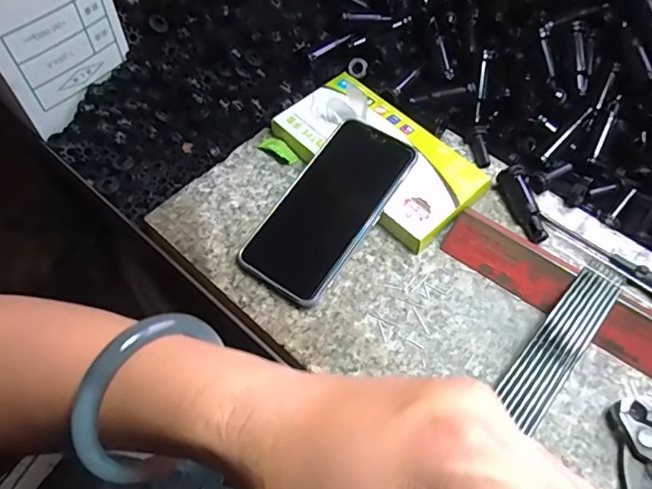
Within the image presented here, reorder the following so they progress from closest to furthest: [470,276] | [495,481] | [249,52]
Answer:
1. [495,481]
2. [470,276]
3. [249,52]

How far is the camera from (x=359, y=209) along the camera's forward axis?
15.31 inches

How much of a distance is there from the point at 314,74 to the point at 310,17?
6.9 centimetres

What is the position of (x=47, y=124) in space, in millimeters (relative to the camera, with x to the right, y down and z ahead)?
(-260, -112, 470)

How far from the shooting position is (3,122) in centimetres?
93.9

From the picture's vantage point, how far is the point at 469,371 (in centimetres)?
35.5

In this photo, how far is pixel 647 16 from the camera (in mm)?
440

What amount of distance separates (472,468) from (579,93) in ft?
1.369

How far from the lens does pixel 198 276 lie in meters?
0.397

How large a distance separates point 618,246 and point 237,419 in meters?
0.372

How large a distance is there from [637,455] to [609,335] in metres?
0.081

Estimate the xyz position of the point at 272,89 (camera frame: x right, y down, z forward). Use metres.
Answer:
(-0.052, -0.150, 0.486)

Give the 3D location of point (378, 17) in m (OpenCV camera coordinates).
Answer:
(0.050, -0.217, 0.481)

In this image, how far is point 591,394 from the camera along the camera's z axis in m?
0.347

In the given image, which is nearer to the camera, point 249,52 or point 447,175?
point 447,175

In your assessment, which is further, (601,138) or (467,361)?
(601,138)

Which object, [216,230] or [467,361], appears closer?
[467,361]

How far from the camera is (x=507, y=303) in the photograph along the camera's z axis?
15.08 inches

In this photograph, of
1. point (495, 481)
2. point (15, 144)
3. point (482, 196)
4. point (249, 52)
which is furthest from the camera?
point (15, 144)

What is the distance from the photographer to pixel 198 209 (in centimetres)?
42.6

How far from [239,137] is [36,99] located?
179mm

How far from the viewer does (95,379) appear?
0.618ft

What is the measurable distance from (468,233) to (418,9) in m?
0.233
